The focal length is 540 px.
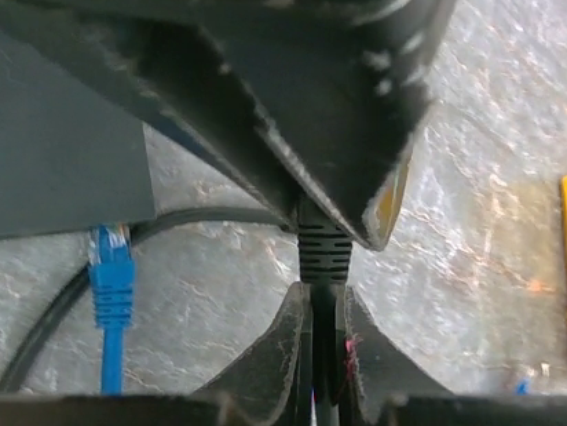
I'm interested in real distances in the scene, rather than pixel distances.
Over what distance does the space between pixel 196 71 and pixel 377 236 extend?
0.168 feet

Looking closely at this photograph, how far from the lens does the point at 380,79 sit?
0.05m

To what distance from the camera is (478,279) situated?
1.065 feet

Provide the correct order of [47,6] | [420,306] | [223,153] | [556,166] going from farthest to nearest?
1. [556,166]
2. [420,306]
3. [223,153]
4. [47,6]

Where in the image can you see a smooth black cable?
(325, 412)

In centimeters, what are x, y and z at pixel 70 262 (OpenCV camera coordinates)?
(-7.2, 1.7, 19.0)

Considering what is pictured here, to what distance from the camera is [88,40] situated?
0.06 m

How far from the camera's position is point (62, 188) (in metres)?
0.17

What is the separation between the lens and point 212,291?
8.64 inches

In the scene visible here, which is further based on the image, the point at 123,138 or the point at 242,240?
the point at 242,240

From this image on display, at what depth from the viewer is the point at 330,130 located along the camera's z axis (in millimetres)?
60

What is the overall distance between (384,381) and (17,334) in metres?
0.14

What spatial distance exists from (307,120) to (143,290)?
0.518 ft

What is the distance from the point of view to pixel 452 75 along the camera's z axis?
1.120 feet

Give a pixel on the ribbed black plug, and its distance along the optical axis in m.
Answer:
[324, 250], 0.118 m

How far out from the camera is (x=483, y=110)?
0.36m

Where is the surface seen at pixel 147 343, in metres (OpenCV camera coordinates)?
(-0.049, 0.048, 0.201)

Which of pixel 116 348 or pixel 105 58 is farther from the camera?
pixel 116 348

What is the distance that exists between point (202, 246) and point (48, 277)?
0.190 ft
